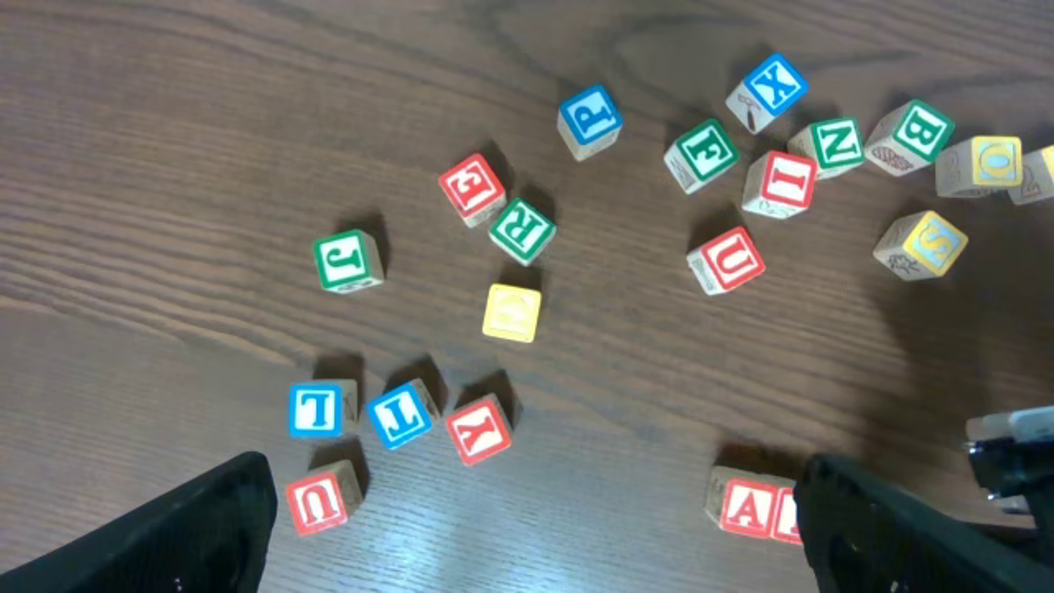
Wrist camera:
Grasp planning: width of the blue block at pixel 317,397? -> 3.0 cm
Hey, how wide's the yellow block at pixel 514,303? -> 3.1 cm
